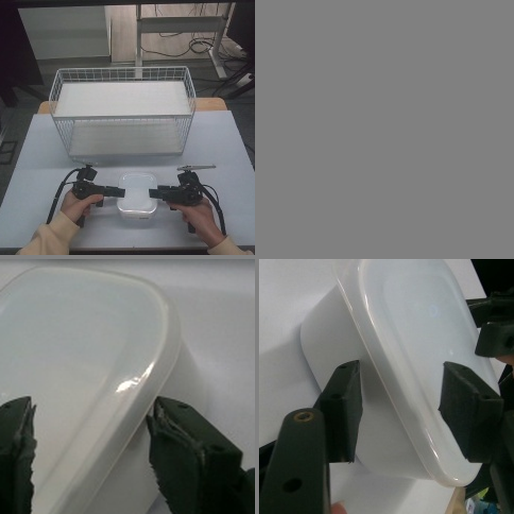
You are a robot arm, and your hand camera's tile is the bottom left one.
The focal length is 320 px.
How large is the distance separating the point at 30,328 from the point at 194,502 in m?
0.10

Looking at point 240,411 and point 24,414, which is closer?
point 24,414

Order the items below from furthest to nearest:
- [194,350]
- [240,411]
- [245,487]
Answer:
[194,350] → [240,411] → [245,487]

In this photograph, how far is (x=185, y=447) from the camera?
0.08 m

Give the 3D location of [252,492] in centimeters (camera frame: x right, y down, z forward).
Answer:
(2.5, 2.1, 6.9)

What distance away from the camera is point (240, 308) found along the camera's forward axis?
0.558 feet

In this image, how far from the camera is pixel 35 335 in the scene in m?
0.14

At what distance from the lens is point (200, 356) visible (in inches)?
6.62

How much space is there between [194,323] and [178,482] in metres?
0.11

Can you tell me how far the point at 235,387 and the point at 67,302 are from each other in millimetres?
82

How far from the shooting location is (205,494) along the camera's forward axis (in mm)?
74

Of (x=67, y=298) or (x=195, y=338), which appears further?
(x=195, y=338)

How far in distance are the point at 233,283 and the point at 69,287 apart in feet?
0.28

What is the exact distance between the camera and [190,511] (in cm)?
7.8

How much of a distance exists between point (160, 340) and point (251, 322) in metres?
0.07

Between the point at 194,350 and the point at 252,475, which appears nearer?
the point at 252,475

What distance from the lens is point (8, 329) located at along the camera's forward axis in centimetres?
15.0

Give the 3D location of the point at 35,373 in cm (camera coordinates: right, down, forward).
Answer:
(-3.8, -0.6, 13.0)

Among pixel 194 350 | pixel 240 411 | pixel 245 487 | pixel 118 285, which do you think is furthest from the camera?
pixel 194 350

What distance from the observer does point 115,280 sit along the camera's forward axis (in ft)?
0.42

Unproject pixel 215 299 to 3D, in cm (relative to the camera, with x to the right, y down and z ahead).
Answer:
(4.3, -4.4, 17.9)

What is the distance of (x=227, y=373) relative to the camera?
0.16 metres
